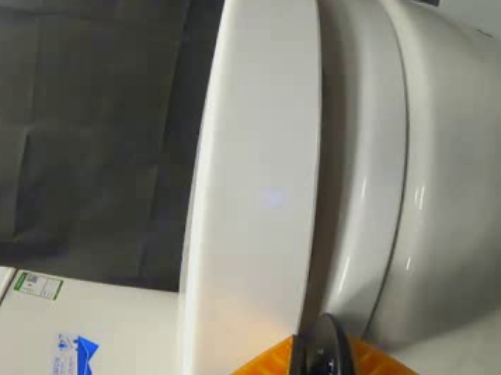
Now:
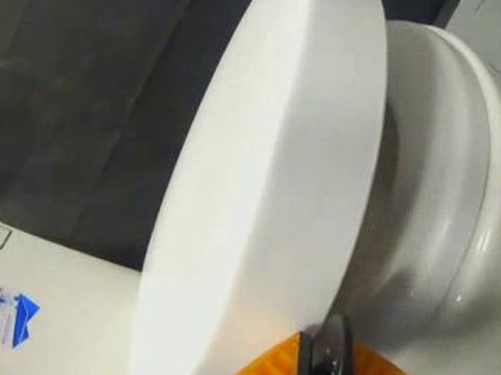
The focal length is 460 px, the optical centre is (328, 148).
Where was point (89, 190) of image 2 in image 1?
[144, 226]
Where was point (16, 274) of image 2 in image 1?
[71, 319]
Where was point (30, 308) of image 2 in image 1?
[89, 347]
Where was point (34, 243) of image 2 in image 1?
[86, 288]
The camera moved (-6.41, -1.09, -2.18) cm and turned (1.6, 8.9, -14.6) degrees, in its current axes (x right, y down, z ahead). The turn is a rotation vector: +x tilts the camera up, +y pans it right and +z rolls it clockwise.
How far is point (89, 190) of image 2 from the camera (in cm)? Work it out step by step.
Same point in image 1: (144, 226)
Lens distortion: too large to triangulate
Depth by eye ≈ 97.4 cm
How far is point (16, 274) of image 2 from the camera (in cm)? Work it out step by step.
Same point in image 1: (71, 319)
Lens distortion: too large to triangulate
Depth by eye ≈ 39.6 cm
